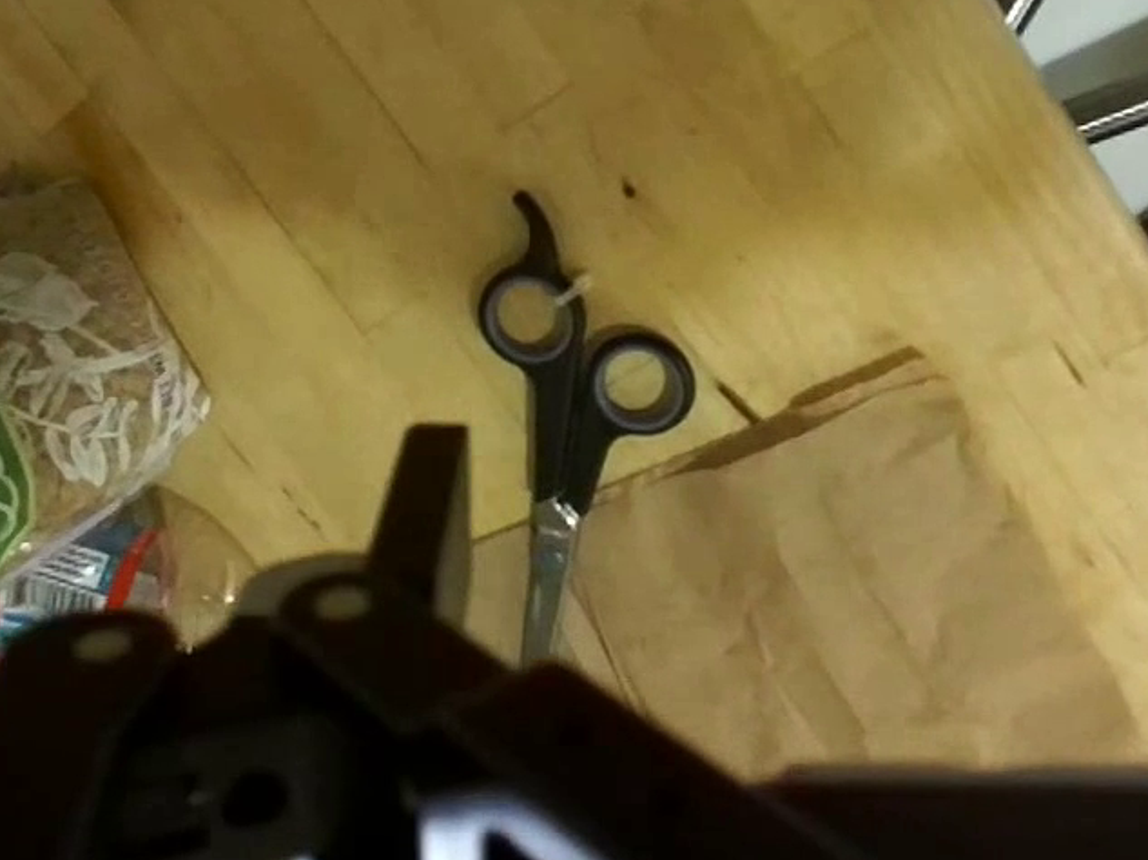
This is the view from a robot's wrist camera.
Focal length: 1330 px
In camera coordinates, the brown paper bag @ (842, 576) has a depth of 14.0 inches.
